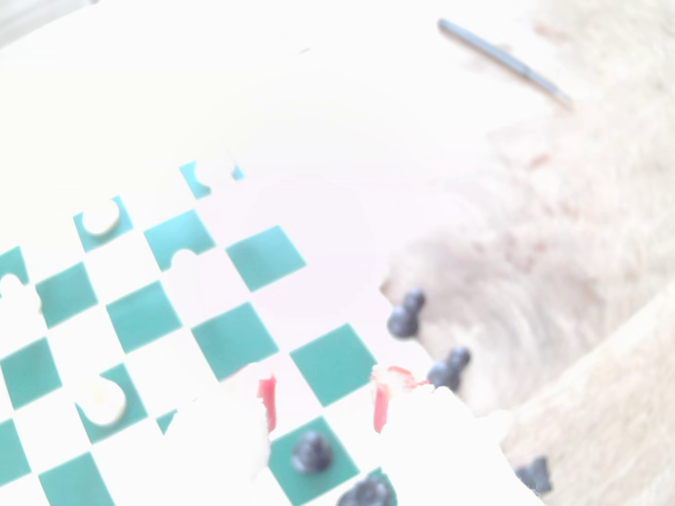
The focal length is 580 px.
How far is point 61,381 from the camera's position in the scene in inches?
9.92

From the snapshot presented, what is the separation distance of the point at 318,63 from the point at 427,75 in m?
0.074

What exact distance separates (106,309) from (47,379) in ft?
0.163

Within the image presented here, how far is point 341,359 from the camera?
26.6cm

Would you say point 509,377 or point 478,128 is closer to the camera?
point 509,377

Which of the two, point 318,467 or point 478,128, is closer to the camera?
point 318,467

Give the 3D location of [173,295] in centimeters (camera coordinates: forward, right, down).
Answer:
(27.9, -8.1, 2.1)

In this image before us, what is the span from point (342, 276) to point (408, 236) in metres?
0.043

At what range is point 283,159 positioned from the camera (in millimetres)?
325

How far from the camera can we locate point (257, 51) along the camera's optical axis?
1.229 feet

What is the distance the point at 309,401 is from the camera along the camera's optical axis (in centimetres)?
25.5

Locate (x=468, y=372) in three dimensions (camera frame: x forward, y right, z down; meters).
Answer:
(0.265, 0.062, 0.056)

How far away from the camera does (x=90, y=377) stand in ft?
0.831

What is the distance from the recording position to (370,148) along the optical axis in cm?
33.2

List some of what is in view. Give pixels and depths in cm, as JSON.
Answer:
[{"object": "black pawn", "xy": [311, 451], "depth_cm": 23.6}, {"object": "thin rod", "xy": [504, 58], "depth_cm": 38.1}]

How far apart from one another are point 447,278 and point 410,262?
20 mm

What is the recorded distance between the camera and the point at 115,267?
28.5cm
